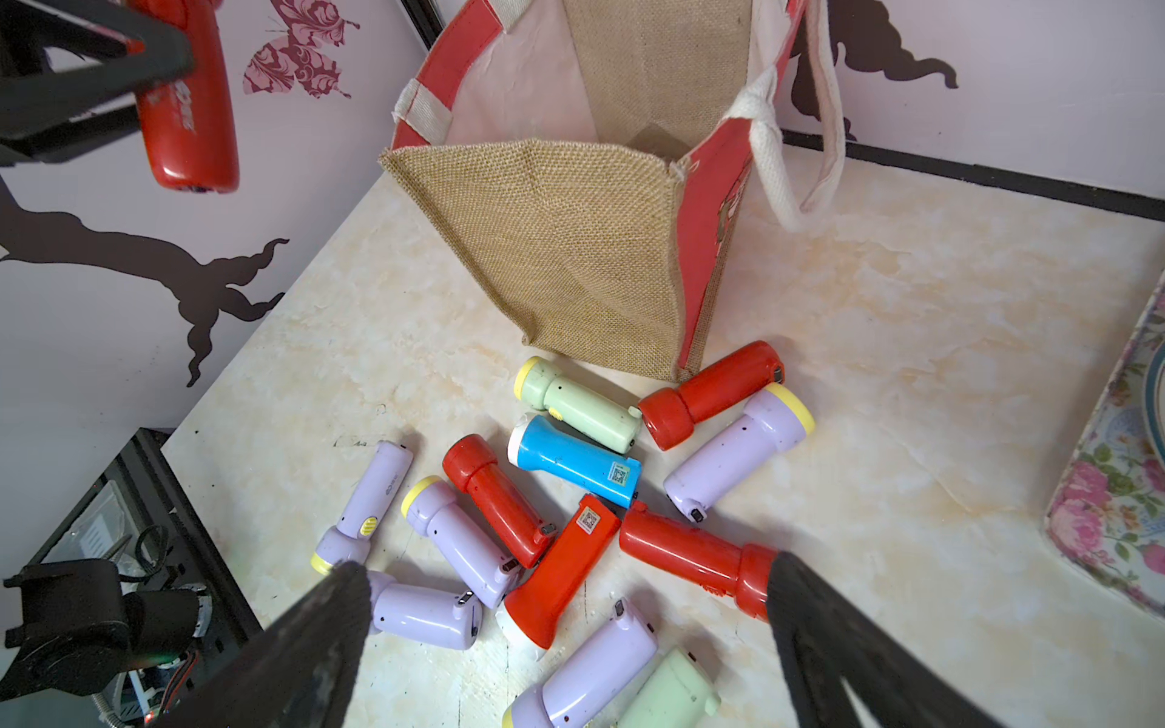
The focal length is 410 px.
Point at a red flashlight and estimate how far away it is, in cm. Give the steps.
Location: (750, 367)
Opposite edges: (648, 428), (776, 355)
Size in the image = sqrt((776 - 648)^2 + (428 - 355)^2) = 147 px
Physical size: about 12.1 cm
Depth = focal length * physical size / size in the image = 410 * 12.1 / 147 = 33.7 cm
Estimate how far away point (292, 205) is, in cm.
63.7
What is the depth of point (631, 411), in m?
0.364
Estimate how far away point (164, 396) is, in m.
0.605
